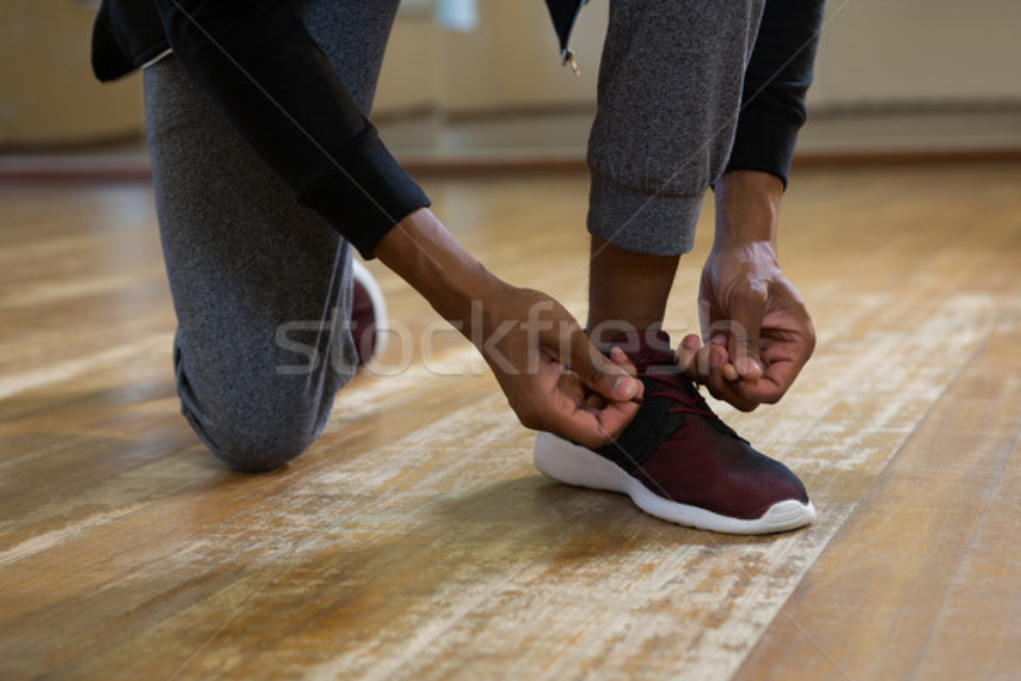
For my lab report, what is the width of the maroon sneaker at pixel [681, 458]? Answer in m. -> 0.11 meters
Camera distance of the maroon sneaker at pixel [681, 458]? Answer in m. -> 1.68 meters
